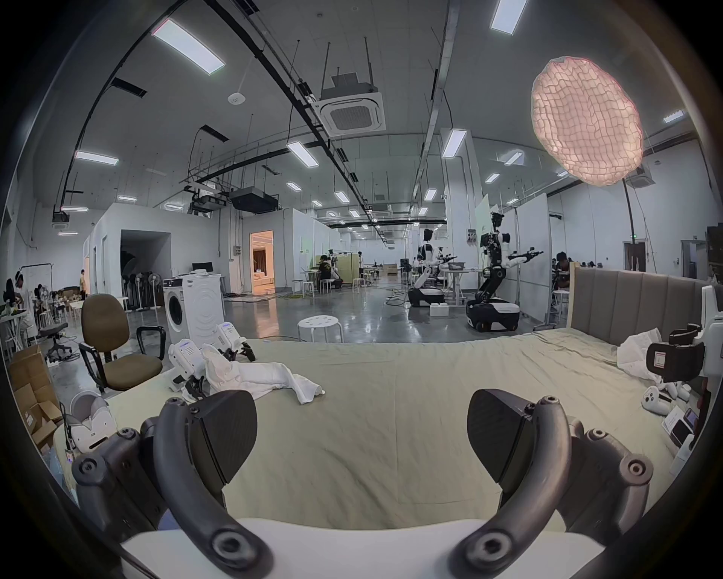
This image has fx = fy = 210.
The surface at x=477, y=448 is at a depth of 0.078 m.
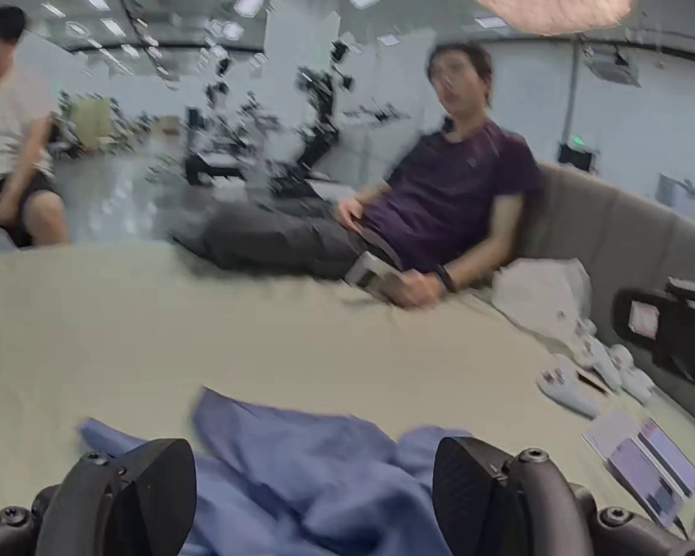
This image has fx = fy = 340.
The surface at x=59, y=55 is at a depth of 3.876 m.
